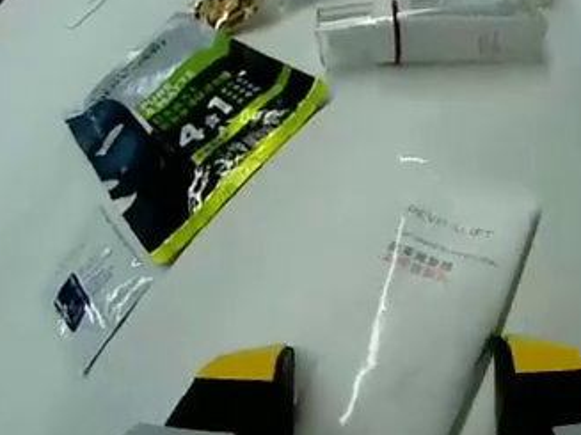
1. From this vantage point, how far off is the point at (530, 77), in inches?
6.3 in
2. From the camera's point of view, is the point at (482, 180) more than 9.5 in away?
no
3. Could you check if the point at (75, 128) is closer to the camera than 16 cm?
no
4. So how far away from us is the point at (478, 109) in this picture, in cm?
15.9 cm
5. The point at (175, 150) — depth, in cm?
18.9 cm
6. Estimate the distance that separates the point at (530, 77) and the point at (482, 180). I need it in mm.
76 mm
